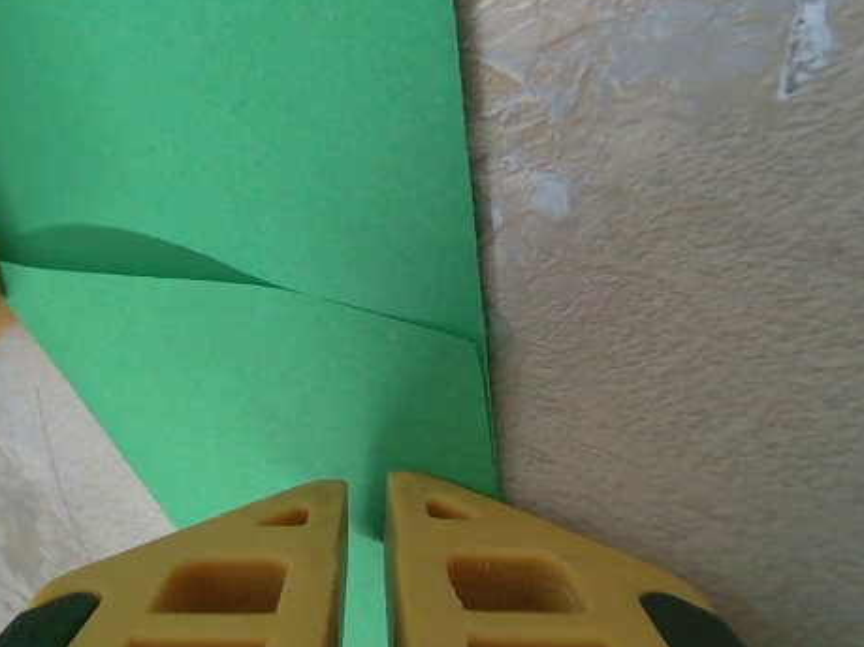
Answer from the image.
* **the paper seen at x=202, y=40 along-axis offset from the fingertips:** 2.8 cm
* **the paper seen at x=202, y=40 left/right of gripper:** left
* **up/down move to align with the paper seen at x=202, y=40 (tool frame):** 5.3 cm up
